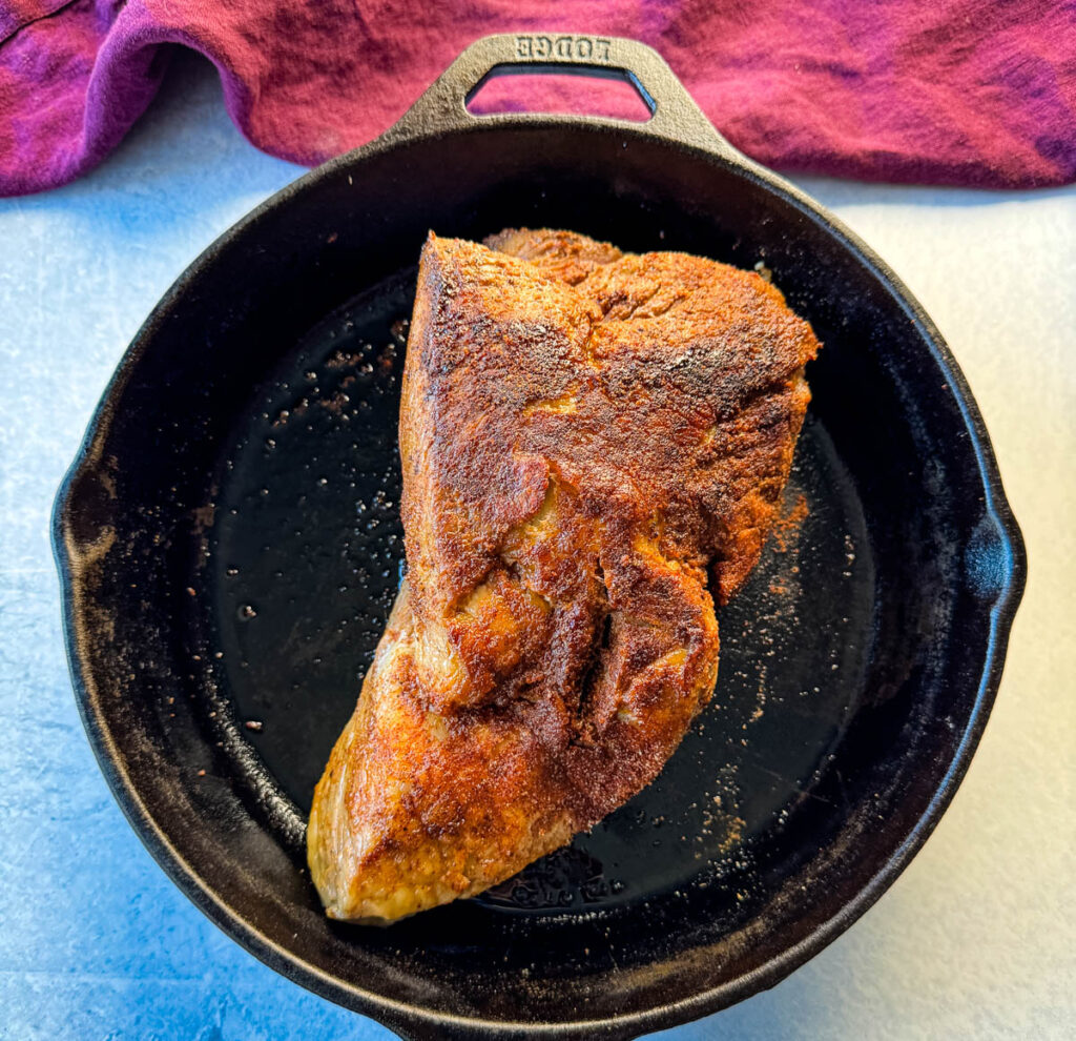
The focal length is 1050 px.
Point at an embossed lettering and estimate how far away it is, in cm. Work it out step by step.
Location: (563, 47)
Edges: (516, 47), (608, 48)
Apparent size = √((608 − 516)² + (48 − 47)²) = 92 px
True size ≈ 2.9 cm
Depth = focal length × true size ÷ apparent size = 1050 × 2.9 ÷ 92 = 33.1 cm
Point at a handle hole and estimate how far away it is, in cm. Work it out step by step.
Location: (561, 93)
Edges: (473, 88), (648, 95)
Apparent size = √((648 − 473)² + (95 − 88)²) = 175 px
True size ≈ 6.4 cm
Depth = focal length × true size ÷ apparent size = 1050 × 6.4 ÷ 175 = 38.4 cm
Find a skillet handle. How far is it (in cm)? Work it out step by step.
Location: (572, 61)
Edges: (436, 81), (690, 97)
Apparent size = √((690 − 436)² + (97 − 81)²) = 255 px
True size ≈ 8.1 cm
Depth = focal length × true size ÷ apparent size = 1050 × 8.1 ÷ 255 = 33.4 cm
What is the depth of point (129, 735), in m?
0.320
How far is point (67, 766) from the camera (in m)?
0.352
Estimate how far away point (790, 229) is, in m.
0.341
